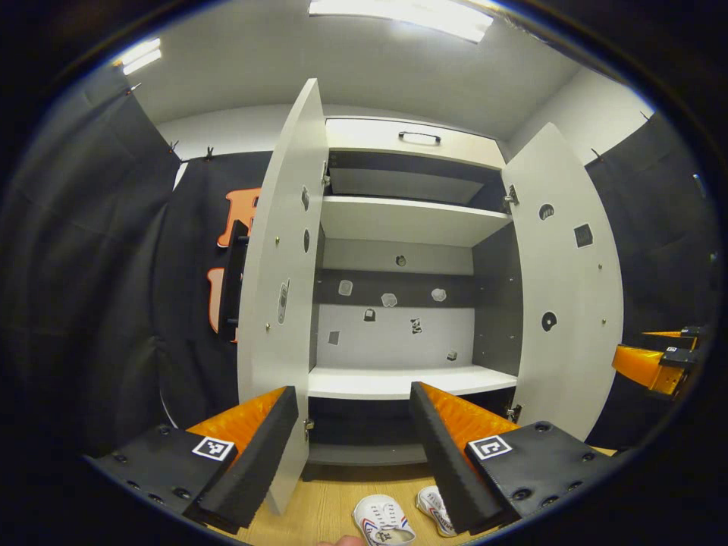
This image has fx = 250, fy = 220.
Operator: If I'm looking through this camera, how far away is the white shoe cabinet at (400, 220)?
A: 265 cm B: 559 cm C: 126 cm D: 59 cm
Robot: D
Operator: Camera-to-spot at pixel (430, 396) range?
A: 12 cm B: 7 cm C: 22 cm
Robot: A
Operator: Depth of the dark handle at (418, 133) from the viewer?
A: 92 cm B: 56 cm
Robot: B
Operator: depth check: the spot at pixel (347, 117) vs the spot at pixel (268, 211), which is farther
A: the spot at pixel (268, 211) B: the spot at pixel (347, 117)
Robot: B
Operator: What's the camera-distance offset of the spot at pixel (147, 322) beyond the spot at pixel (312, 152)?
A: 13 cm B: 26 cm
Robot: B
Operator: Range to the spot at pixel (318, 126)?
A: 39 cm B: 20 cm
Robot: A
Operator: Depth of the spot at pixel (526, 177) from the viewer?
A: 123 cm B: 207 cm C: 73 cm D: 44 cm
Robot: D
